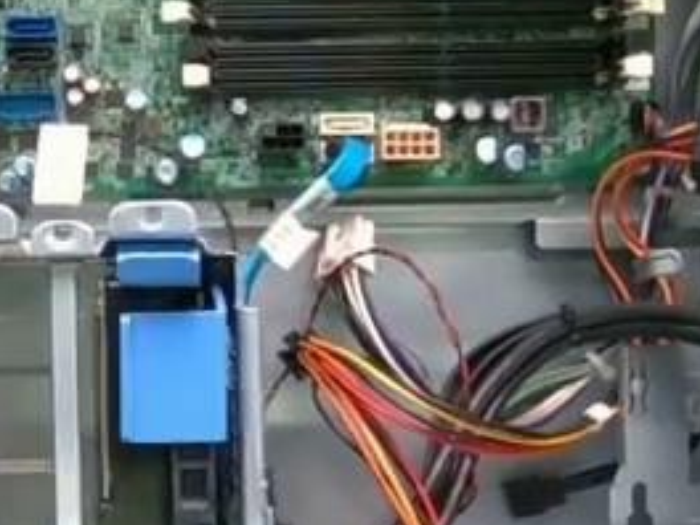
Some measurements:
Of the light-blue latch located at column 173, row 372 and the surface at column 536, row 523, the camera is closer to the light-blue latch located at column 173, row 372.
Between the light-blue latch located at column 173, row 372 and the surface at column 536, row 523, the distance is 21.4 centimetres.
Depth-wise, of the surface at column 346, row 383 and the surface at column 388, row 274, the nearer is the surface at column 346, row 383.
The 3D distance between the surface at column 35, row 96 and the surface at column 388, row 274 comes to 13.3 centimetres.
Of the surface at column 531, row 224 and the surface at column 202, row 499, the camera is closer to the surface at column 202, row 499.
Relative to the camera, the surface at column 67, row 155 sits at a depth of 28.1 centimetres.
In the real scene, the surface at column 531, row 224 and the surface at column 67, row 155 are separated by 16.8 centimetres, point to point.
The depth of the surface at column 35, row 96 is 33.3 centimetres.
